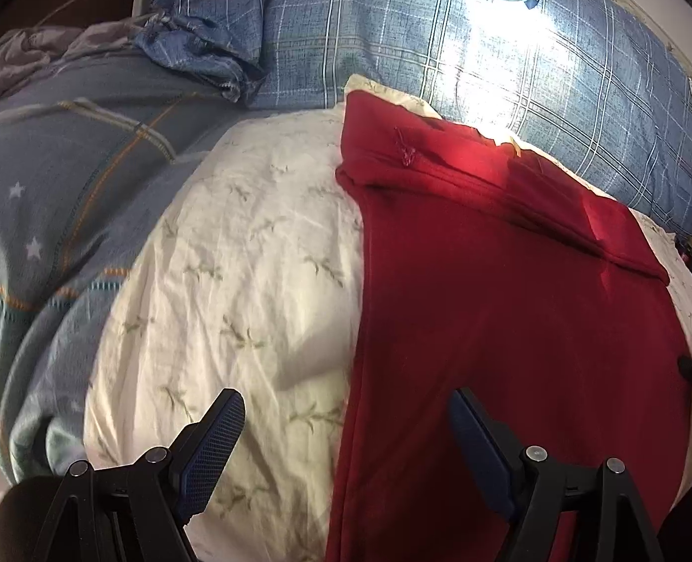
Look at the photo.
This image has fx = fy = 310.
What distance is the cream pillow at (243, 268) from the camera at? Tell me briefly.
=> The z-distance from the camera to the cream pillow at (243, 268) is 6.8 in.
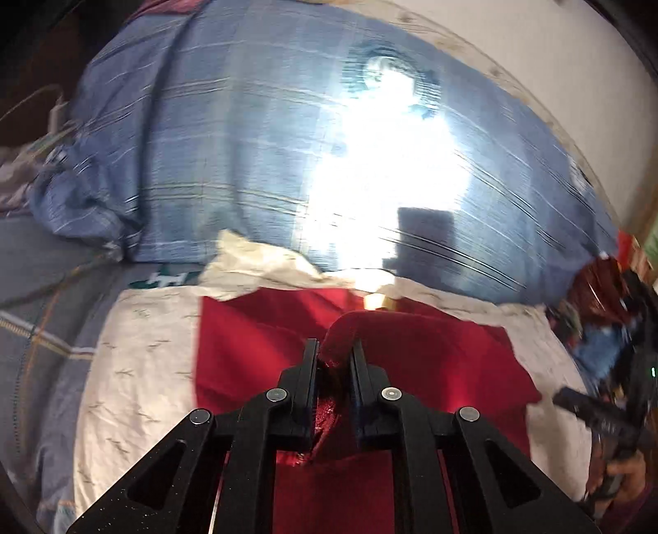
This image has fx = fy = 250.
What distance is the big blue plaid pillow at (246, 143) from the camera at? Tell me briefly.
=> The z-distance from the camera to the big blue plaid pillow at (246, 143) is 11.3 in.
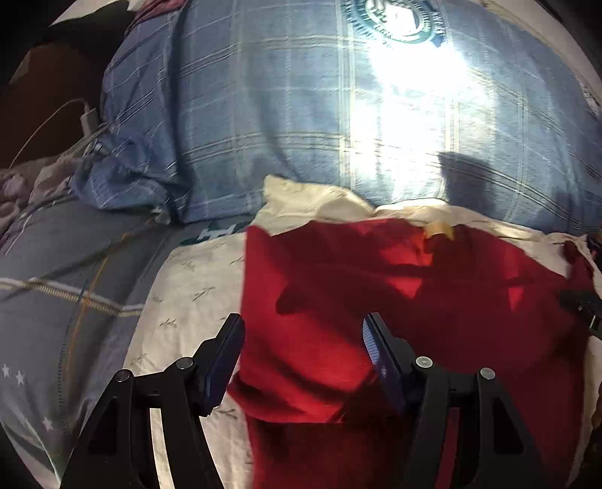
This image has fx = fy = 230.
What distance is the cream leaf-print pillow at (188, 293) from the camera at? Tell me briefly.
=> The z-distance from the camera to the cream leaf-print pillow at (188, 293) is 8.8 in.
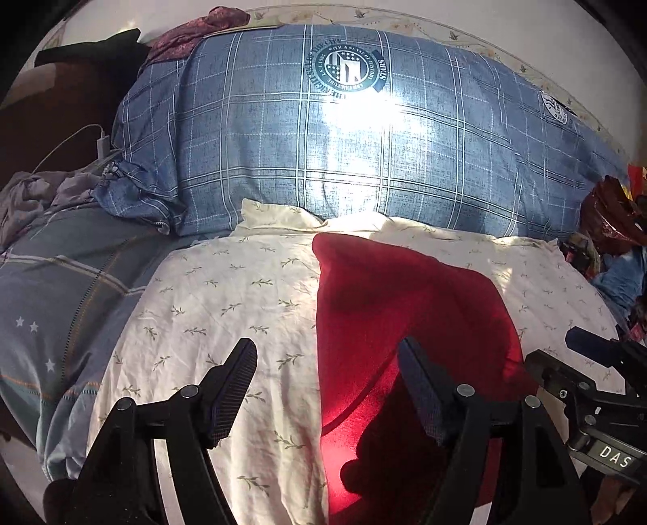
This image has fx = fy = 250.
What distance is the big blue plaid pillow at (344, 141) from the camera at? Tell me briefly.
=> The z-distance from the camera to the big blue plaid pillow at (344, 141) is 15.9 in.
